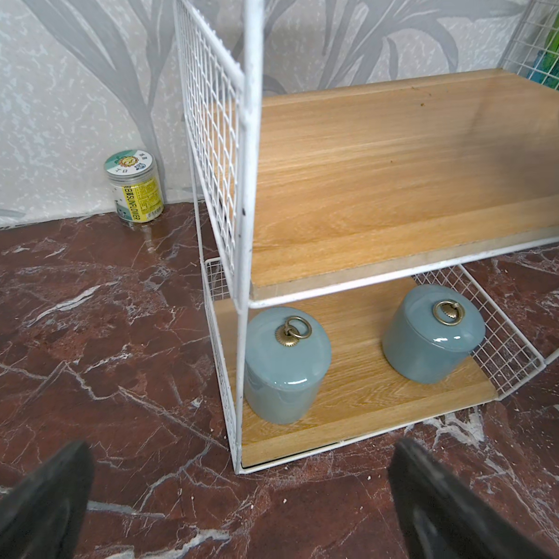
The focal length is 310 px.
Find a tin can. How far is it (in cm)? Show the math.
Pixel: (131, 167)
Edges: (113, 192), (158, 180)
Size in the image = √((158 - 113)² + (192 - 180)²) = 47 px
Real size ≈ 7.3 cm
Depth = focal length · real size / size in the image = 310 · 7.3 / 47 = 48.1 cm
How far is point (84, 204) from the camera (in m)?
0.566
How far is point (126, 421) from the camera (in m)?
0.335
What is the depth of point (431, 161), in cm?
18.8
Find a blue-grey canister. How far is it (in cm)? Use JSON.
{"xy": [438, 329], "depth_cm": 29.9}
